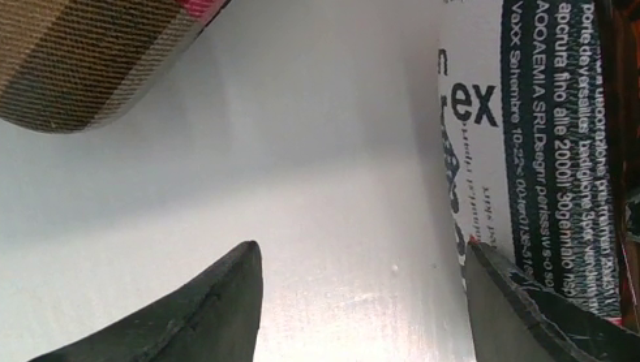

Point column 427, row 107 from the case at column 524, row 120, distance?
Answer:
6.8cm
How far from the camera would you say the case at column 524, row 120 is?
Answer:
11.8cm
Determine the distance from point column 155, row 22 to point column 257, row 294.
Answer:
6.8cm
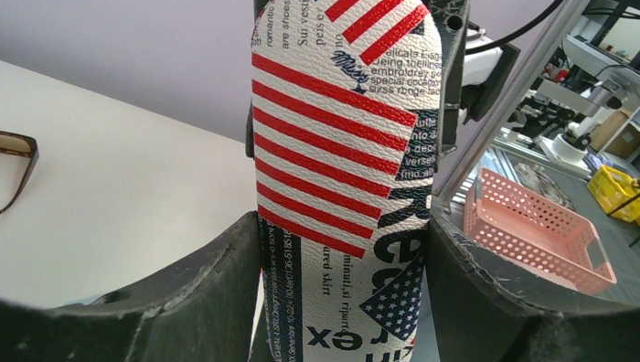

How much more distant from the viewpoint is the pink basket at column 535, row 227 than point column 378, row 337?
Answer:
80.8cm
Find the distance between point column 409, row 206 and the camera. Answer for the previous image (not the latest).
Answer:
19.0cm
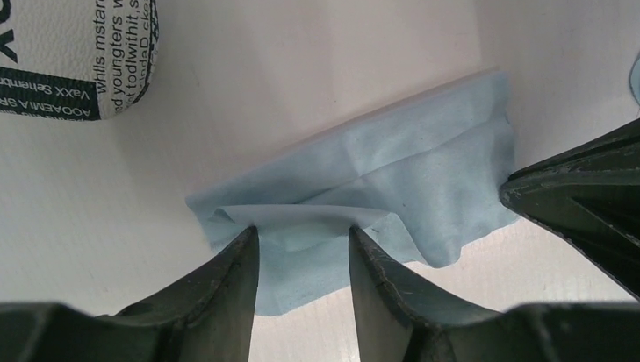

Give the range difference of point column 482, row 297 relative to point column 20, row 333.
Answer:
14.7cm
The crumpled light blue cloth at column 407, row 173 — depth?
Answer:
15.6cm
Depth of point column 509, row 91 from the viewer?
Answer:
15.7cm
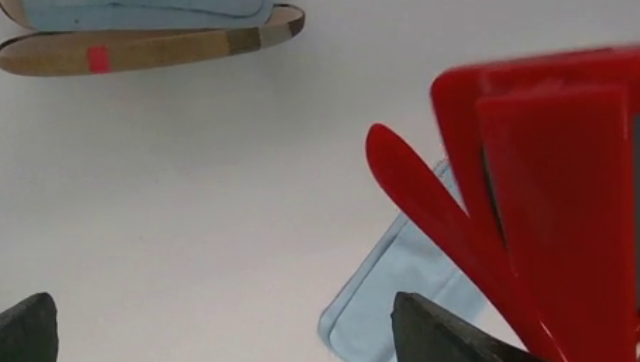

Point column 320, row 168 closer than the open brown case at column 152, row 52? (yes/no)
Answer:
no
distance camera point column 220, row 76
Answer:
34.9cm
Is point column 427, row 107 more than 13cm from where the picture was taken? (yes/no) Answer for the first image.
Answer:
yes
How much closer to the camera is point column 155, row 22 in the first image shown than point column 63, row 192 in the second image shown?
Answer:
44.4cm
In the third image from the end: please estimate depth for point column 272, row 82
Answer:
12.2cm
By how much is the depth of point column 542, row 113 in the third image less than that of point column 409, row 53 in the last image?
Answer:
21.4cm
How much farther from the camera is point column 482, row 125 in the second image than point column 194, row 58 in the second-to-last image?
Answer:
66.2cm
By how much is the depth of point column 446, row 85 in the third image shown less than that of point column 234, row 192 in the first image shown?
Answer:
2.3cm
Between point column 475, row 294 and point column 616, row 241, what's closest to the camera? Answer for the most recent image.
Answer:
point column 616, row 241
